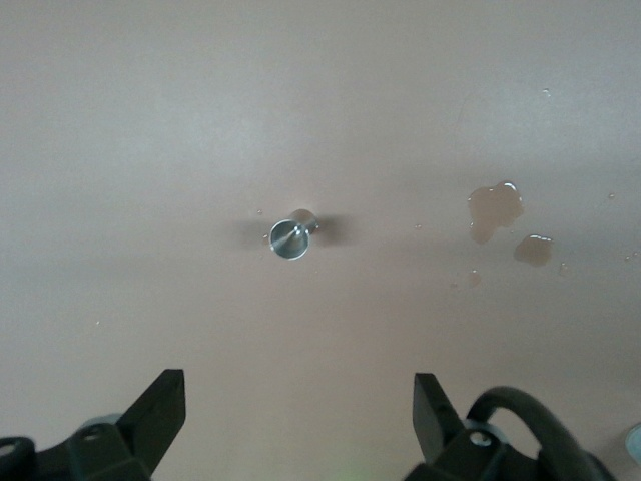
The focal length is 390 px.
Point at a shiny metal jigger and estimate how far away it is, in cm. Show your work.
Location: (290, 234)
Endpoints: (274, 224), (308, 240)
Size in pixels = sqrt((308 - 274)^2 + (240 - 224)^2) = 38 px
Physical size: about 4.4 cm
Distance from the camera = focal length * physical size / size in pixels = 390 * 4.4 / 38 = 45.2 cm
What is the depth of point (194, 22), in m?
0.52
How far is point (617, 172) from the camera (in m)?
0.53
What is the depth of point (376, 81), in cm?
52.3
